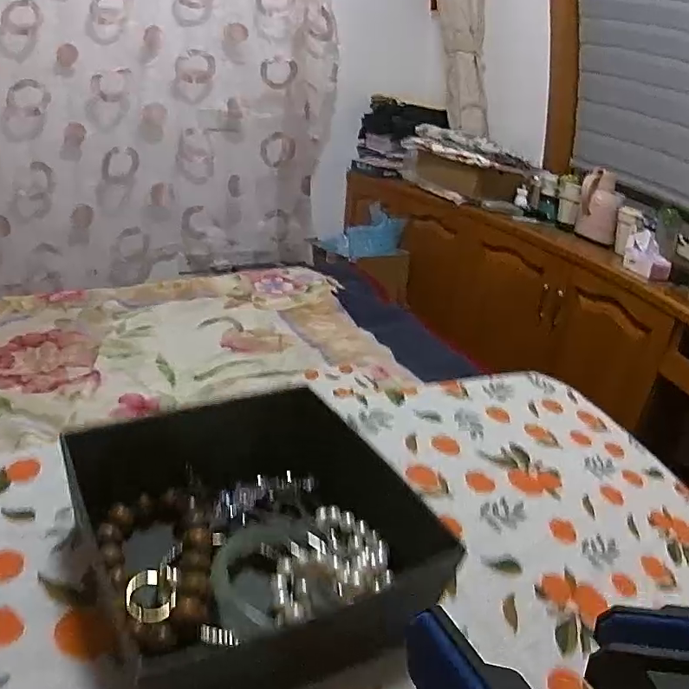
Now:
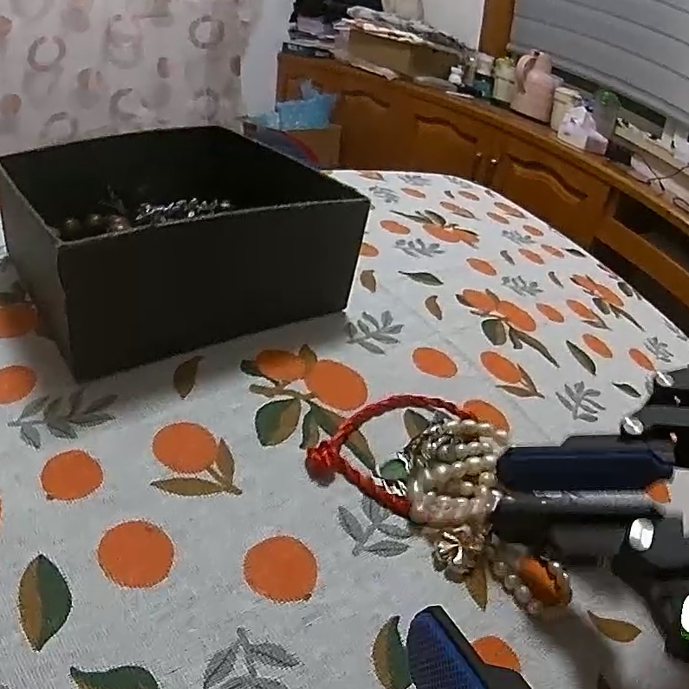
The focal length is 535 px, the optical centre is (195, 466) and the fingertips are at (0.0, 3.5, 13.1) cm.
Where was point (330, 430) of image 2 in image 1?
out of view
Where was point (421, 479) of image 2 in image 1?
out of view
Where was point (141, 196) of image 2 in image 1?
[219, 466]
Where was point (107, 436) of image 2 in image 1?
out of view
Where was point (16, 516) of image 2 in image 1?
out of view
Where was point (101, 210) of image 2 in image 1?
[178, 490]
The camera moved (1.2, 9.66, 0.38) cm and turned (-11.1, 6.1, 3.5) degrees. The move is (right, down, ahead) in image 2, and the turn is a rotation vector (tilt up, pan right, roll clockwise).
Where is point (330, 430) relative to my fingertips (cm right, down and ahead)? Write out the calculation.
Same point in image 1: out of view, so can't triangulate
Estimated depth: about 18.0 cm
Right of the camera: about 4.7 cm
Down from the camera: about -1.3 cm
Offset = (right, down, depth) - fingertips = (4.7, -1.3, 18.0) - (0.0, 3.5, 13.1) = (4.7, -4.8, 4.9) cm
Between the fingers? no
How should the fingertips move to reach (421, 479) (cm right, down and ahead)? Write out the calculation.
Same point in image 1: out of view, so can't triangulate
Estimated depth: about 15.9 cm
Right of the camera: about 7.2 cm
Down from the camera: about 0.4 cm
Offset = (right, down, depth) - fingertips = (7.2, 0.4, 15.9) - (0.0, 3.5, 13.1) = (7.2, -3.1, 2.8) cm
Between the fingers? no
